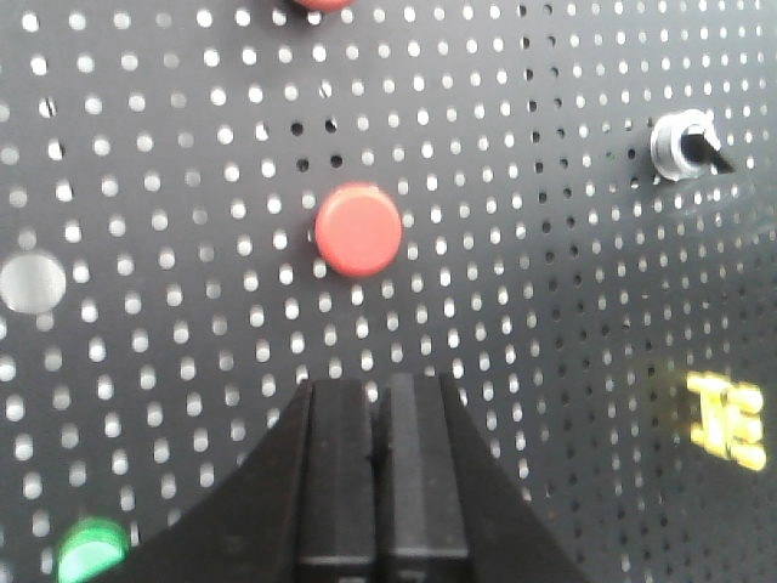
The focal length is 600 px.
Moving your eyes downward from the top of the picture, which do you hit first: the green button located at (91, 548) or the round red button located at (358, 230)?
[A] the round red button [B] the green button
A
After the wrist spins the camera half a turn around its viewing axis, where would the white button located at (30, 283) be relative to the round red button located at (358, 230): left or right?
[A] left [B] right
B
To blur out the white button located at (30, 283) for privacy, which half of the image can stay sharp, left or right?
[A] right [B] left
A
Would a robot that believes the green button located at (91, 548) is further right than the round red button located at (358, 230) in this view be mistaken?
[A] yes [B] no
A
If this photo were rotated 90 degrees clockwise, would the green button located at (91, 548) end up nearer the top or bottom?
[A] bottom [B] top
B
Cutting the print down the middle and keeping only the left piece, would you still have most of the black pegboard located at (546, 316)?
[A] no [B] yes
A
